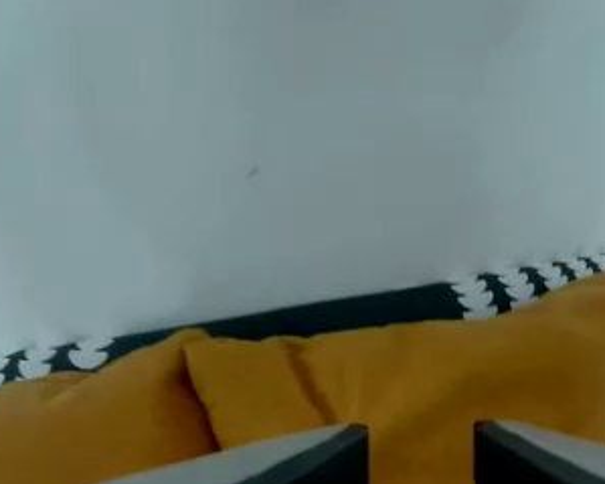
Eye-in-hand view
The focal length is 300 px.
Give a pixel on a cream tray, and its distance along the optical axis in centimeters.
not in frame

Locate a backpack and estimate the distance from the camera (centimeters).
no backpack in view

distance camera the white wall at (383, 29)
Use centimeters. A rough figure will do. Leave out the unit.
21

